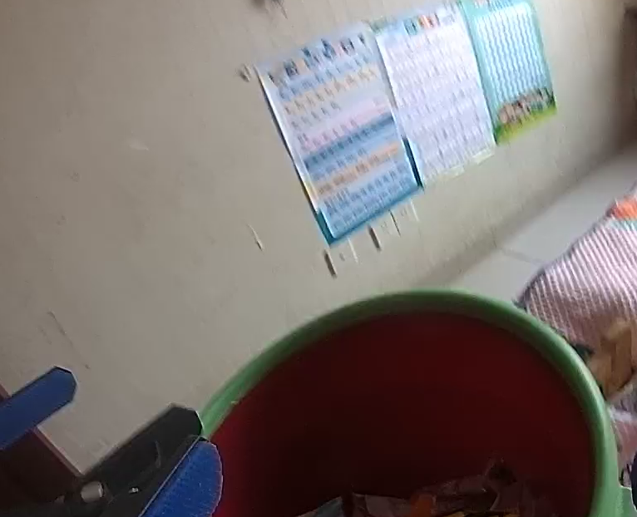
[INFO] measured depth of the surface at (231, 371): 1486 millimeters
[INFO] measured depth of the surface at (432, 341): 311 millimeters
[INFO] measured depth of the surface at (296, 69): 1355 millimeters
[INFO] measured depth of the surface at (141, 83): 1174 millimeters
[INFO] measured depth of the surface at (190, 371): 1423 millimeters
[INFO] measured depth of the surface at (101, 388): 1299 millimeters
